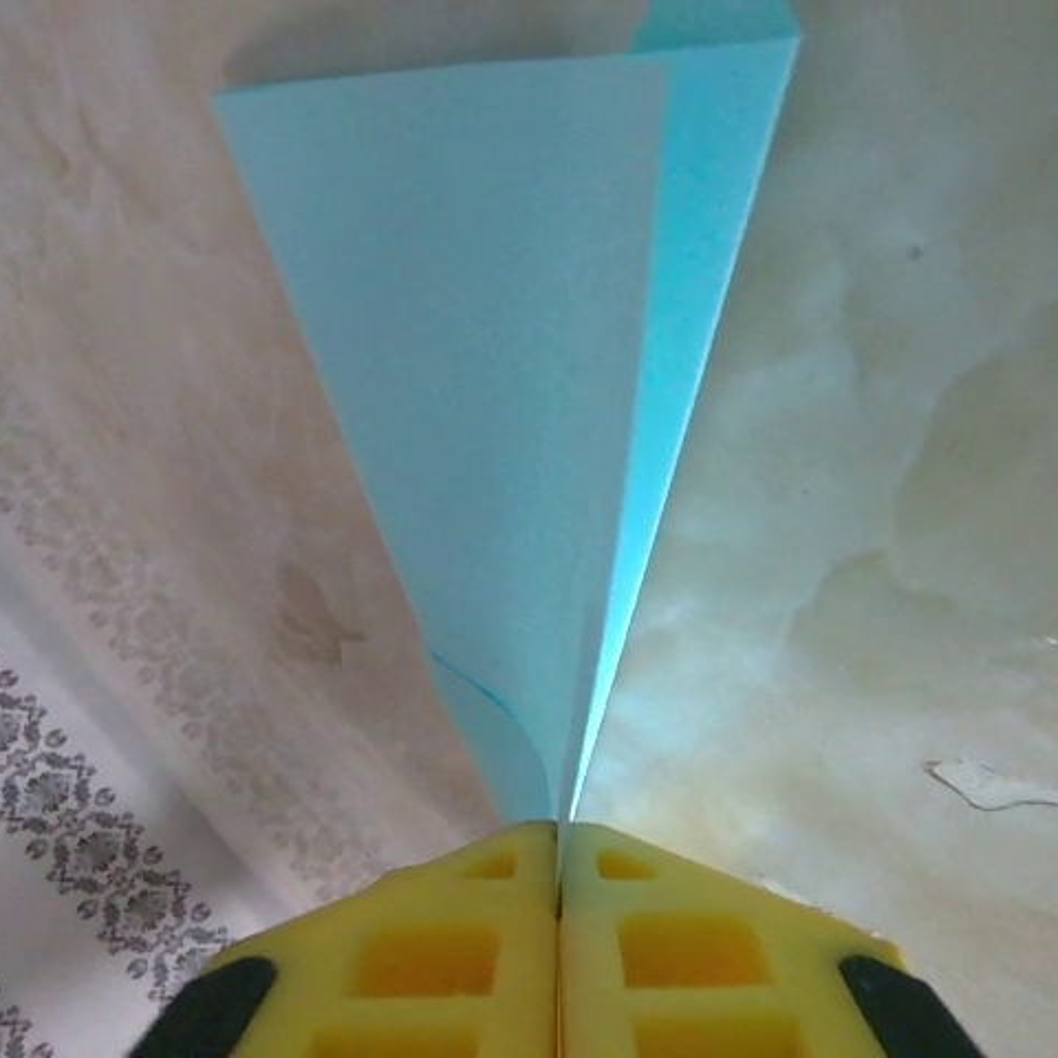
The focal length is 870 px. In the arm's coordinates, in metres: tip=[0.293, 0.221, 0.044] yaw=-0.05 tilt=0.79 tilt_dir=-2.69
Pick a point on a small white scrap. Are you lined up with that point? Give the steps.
Small white scrap: at (990, 792)
Spot straight below the gripper: (738, 666)
Gap right in the image ≈ 0.032 m
Gap up in the image ≈ 0.005 m, after correcting for the viewing angle (in raw pixels, the point is below the landing spot)
Image right, in the arm's axes = (cos(yaw), sin(yaw)) = (cos(-0.05), sin(-0.05)) = (0.999, -0.050)
Image up, in the arm's axes = (-sin(yaw), cos(yaw)) = (0.050, 0.999)
Move = gap right · image right + gap up · image up = 0.032 · (0.999, -0.050) + 0.005 · (0.050, 0.999) = (0.032, 0.003) m
Target = tip + move = (0.293, 0.221) + (0.032, 0.003) = (0.325, 0.224) m
Distance to move = √(0.032² + 0.003²) = 0.032 m
Lined up (within 0.02 m)? 0.032 ≥ 0.02, so no
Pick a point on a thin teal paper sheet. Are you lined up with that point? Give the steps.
Thin teal paper sheet: at (501, 236)
Spot straight below the gripper: (738, 666)
Gap right in the image ≈ -0.035 m
Gap up in the image ≈ 0.048 m
Image right, in the arm's axes = (cos(yaw), sin(yaw)) = (cos(-0.05), sin(-0.05)) = (0.999, -0.050)
Image up, in the arm's axes = (-sin(yaw), cos(yaw)) = (0.050, 0.999)
Move = gap right · image right + gap up · image up = -0.035 · (0.999, -0.050) + 0.048 · (0.050, 0.999) = (-0.033, 0.050) m
Target = tip + move = (0.293, 0.221) + (-0.033, 0.050) = (0.260, 0.271) m
Distance to move = √((-0.033)² + 0.050²) = 0.060 m
Lined up (within 0.02 m)? 0.060 ≥ 0.02, so no
